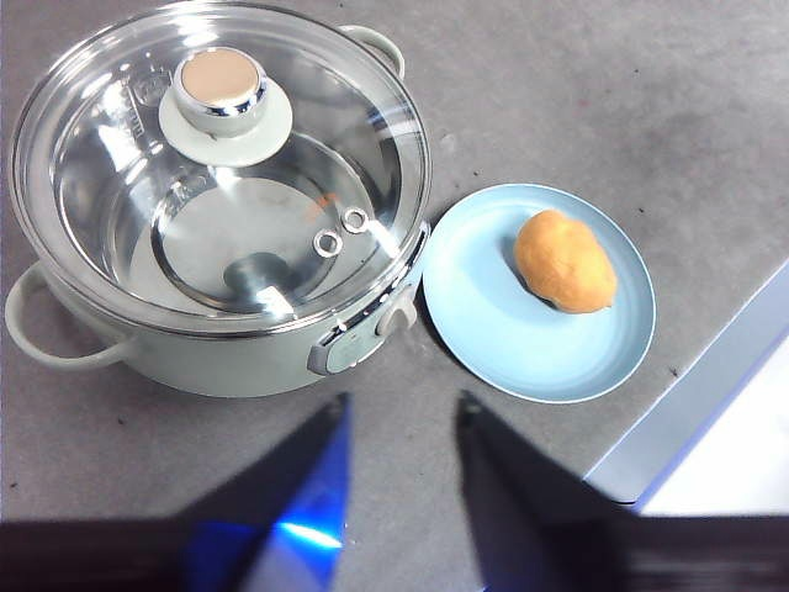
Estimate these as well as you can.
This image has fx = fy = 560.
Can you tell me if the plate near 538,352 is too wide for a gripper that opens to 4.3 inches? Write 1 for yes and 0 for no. 1
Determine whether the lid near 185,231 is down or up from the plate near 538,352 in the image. Up.
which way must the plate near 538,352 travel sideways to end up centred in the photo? Left.
